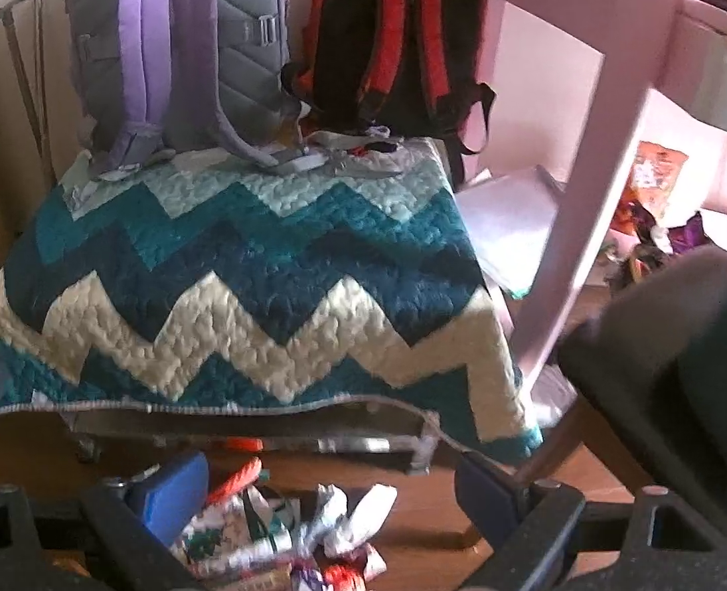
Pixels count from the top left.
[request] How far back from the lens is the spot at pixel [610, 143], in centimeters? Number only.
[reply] 40.4
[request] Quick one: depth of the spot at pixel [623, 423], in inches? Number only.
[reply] 13.8
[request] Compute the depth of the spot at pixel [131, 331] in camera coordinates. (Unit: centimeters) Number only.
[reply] 48.9
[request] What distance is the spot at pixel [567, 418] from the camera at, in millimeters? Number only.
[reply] 424
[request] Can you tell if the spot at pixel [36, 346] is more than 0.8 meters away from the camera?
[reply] No
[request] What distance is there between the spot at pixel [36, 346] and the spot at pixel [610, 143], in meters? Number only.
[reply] 0.655
